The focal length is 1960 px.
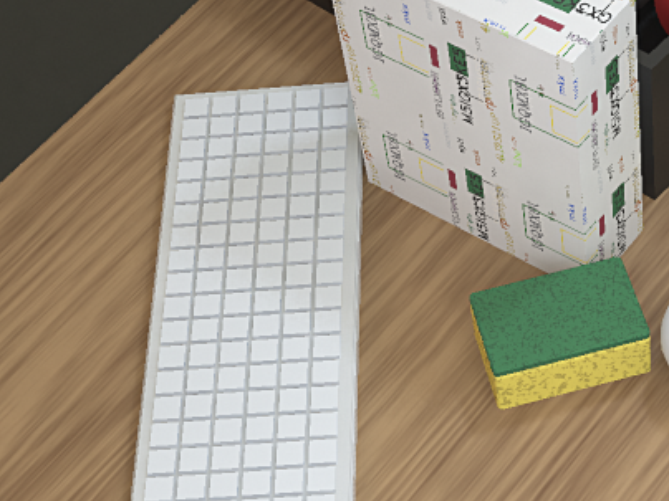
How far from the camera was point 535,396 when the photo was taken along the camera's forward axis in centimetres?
115.7

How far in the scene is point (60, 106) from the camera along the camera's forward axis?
236.4 centimetres

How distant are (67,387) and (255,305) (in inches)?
4.99

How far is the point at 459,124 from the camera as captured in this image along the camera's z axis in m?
1.170

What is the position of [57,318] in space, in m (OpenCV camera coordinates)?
(-0.176, 0.043, 1.258)

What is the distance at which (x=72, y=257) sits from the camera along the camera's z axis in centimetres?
128.9

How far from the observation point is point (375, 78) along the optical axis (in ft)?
3.928

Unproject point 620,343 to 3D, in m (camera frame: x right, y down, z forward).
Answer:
(0.166, 0.054, 1.135)

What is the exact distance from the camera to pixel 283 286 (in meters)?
1.229

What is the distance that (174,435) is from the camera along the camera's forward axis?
116.5 centimetres

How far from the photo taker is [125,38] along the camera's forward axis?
2.423 meters

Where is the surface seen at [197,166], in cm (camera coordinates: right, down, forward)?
(-9.0, -5.6, 130.1)

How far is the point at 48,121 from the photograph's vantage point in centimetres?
235.1
